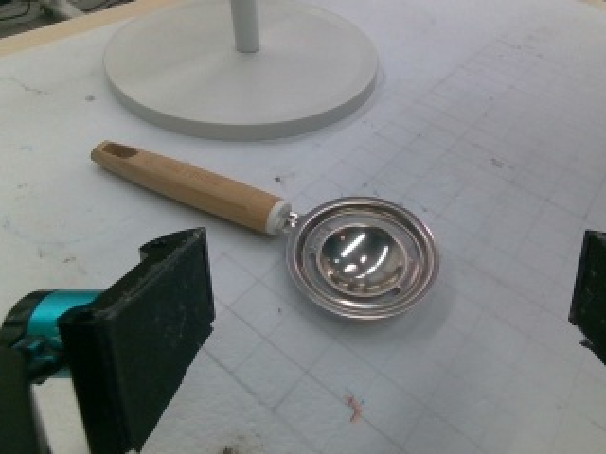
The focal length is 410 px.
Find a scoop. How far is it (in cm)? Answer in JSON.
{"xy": [362, 258], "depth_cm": 20.0}
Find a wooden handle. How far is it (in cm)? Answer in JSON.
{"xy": [228, 199], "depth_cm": 20.8}
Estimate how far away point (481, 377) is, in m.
0.178
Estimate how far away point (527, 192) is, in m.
0.262
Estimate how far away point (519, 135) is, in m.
0.302
